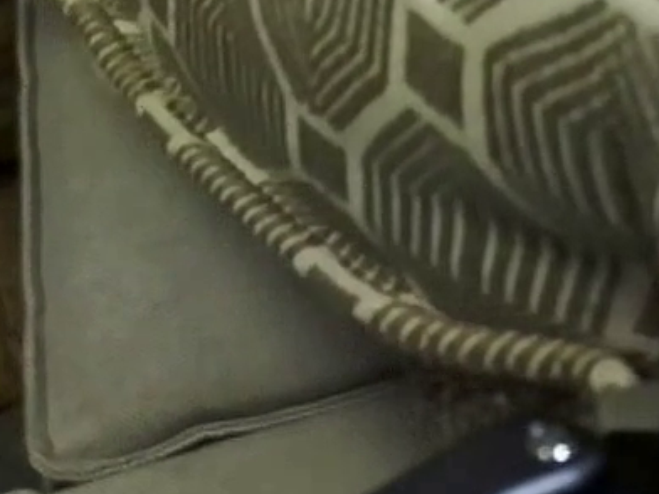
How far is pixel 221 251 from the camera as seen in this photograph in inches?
15.35

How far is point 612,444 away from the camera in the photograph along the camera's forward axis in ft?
0.401

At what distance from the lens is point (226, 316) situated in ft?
1.235

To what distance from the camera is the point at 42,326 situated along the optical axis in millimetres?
398

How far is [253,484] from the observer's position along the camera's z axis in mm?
341

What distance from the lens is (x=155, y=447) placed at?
36.3 cm

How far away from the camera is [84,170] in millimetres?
427

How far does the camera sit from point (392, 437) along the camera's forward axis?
341 mm

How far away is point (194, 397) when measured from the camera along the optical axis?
1.204 ft
